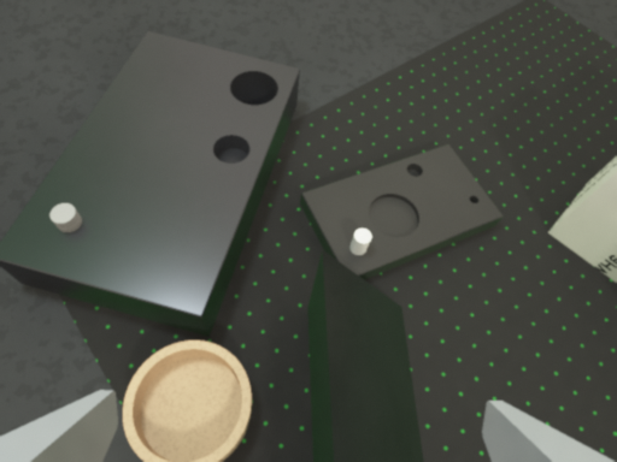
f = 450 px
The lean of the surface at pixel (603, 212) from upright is 0 degrees.
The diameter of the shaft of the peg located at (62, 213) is 1 centimetre.
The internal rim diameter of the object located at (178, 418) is 4 centimetres.
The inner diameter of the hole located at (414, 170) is 1 centimetre.
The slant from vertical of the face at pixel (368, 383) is 37 degrees.
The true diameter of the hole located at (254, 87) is 3 centimetres.
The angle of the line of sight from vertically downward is 30 degrees.
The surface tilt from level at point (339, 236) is 0 degrees.
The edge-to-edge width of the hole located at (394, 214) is 3 centimetres.
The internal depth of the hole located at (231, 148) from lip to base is 1 centimetre.
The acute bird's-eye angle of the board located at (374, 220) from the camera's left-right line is 25 degrees.
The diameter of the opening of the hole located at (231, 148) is 2 centimetres.
